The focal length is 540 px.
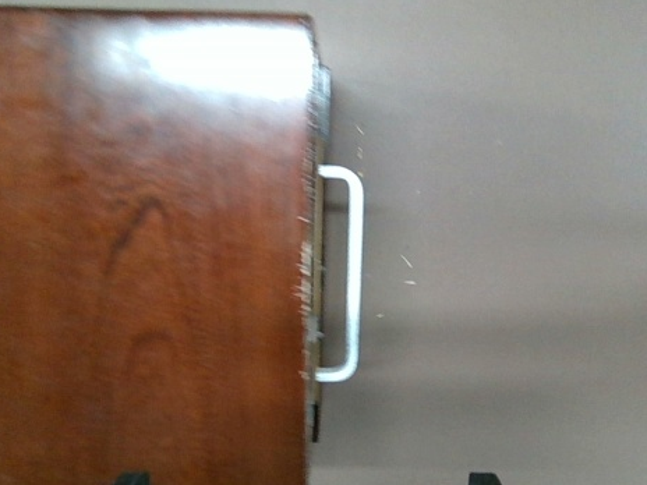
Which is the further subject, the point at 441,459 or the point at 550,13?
the point at 441,459

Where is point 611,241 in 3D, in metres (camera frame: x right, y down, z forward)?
(0.301, -0.001, 0.553)

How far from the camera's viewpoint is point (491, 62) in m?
0.54

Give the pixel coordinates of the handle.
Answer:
[354,276]

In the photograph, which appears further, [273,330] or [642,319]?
[642,319]

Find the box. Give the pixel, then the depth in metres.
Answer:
(119, 250), 0.358 metres

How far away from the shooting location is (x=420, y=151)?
0.55 meters

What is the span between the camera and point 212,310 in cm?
36.1

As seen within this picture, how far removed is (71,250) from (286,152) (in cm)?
15.5

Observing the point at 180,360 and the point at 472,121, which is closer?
the point at 180,360

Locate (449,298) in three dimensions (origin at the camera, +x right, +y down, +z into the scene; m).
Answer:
(0.134, 0.060, 0.567)

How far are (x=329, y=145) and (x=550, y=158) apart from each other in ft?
0.73

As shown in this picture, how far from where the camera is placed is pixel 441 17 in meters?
0.53

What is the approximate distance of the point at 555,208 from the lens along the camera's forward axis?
551 millimetres

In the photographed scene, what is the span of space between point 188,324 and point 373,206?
0.26 m

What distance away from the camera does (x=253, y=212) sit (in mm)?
352

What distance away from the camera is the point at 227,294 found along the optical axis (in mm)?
359

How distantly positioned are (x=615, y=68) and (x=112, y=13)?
460mm

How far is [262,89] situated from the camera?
0.34m
